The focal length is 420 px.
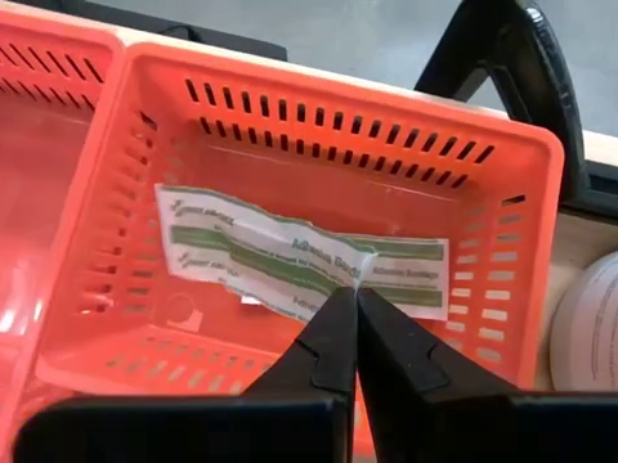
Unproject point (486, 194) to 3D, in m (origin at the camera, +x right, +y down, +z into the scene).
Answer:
(0.072, -0.015, 0.168)

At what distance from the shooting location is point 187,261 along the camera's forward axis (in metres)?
0.170

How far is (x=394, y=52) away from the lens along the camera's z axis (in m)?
1.021

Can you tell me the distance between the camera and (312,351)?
7.0 cm

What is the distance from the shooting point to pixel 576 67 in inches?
41.98

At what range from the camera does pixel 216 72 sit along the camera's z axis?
144mm

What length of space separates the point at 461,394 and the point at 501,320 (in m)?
0.097

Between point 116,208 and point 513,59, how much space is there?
16.4 cm

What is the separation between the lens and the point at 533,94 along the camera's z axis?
0.161 meters

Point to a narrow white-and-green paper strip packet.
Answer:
[285, 257]

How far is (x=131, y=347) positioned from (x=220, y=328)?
0.129 ft

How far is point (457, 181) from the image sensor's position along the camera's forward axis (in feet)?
0.587

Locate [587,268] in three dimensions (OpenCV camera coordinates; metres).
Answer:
(0.129, 0.017, 0.188)

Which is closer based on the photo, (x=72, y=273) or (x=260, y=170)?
(x=72, y=273)

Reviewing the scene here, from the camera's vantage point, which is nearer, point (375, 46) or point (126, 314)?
point (126, 314)

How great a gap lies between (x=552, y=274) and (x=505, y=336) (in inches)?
2.88

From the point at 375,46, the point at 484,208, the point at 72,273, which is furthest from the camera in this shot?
the point at 375,46

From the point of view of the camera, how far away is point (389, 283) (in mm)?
180

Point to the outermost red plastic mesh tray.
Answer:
(518,232)
